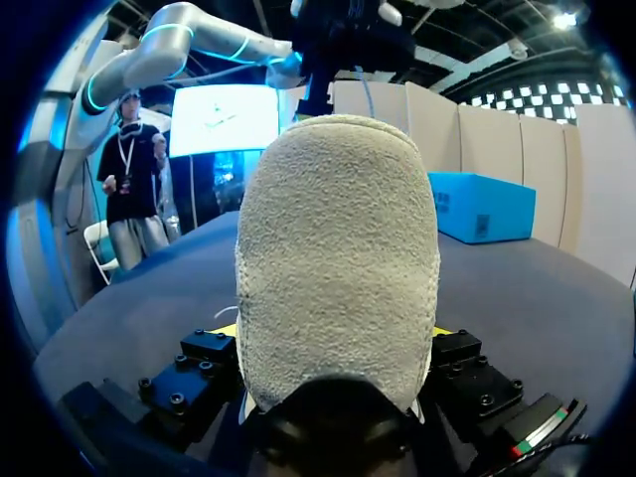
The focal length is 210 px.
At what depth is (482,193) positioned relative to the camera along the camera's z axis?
1.073 feet

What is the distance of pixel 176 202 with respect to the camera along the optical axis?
5.990ft

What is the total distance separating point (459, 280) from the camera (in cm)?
22.2

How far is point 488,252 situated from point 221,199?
2192mm

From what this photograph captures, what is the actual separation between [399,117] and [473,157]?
0.95 m

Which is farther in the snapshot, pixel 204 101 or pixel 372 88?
pixel 372 88

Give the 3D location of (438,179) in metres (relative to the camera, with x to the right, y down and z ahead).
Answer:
(0.254, -0.155, 0.436)

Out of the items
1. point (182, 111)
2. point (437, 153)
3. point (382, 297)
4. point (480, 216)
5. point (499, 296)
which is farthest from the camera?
point (437, 153)

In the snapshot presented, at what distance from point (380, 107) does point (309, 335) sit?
202.0 centimetres

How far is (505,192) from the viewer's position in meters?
0.33

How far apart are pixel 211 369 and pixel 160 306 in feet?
0.57

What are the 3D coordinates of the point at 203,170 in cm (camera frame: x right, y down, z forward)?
(-122.1, -70.4, 162.4)

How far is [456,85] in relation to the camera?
3.71 meters

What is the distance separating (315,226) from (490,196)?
17.30 inches

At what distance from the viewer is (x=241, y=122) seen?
1.46 m

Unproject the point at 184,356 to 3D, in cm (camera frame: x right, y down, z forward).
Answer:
(-6.4, 4.8, 6.4)

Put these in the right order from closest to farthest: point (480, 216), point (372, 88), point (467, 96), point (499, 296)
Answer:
1. point (499, 296)
2. point (480, 216)
3. point (372, 88)
4. point (467, 96)

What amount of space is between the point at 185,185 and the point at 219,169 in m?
0.40

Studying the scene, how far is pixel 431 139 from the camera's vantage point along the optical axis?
1640mm

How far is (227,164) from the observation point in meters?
1.83

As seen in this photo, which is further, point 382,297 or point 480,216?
point 480,216

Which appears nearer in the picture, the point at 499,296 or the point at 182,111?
the point at 499,296

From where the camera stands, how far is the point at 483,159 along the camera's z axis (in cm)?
165.3
